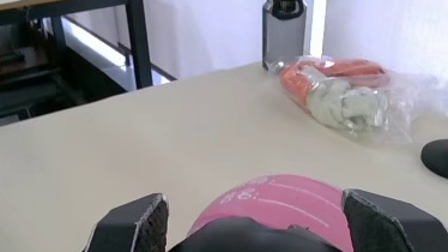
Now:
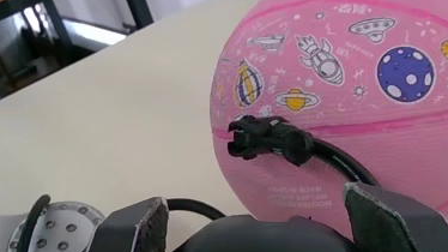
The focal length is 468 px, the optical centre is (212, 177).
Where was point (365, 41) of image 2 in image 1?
out of view
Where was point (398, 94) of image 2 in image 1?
out of view
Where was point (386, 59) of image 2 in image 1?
out of view
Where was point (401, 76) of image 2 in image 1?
out of view
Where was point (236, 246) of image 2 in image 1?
on the gripper
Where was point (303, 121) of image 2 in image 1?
out of view
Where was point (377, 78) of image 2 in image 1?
out of view
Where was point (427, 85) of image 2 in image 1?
out of view
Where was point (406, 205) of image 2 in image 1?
on the gripper
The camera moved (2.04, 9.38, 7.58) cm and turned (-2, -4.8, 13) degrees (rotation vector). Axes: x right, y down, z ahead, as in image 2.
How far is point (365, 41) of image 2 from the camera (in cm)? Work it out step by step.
Same point in image 1: out of view, so can't triangulate
Estimated depth: about 21.6 cm
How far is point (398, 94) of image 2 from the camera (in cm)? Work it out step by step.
Same point in image 1: out of view, so can't triangulate
Estimated depth: about 21.1 cm
